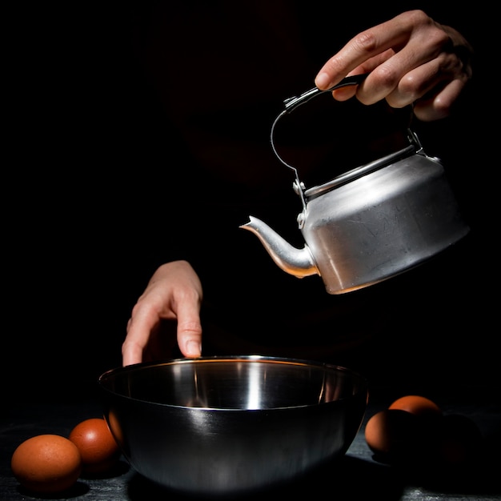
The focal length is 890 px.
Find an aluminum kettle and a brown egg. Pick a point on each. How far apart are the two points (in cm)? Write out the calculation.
Aluminum kettle: at (368, 218), depth ≈ 72.4 cm
Brown egg: at (46, 463), depth ≈ 74.7 cm
Difference across the image ≈ 33.7 cm
Depth difference = 74.7 - 72.4 = 2.3 cm
Straight-line distance = sqrt(difference across the image^2 + depth difference^2) = sqrt(33.7^2 + 2.3^2) = 33.8 cm
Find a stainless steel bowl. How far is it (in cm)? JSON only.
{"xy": [231, 420], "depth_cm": 66.4}
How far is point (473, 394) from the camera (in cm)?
106.9
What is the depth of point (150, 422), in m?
0.68
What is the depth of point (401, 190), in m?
0.72
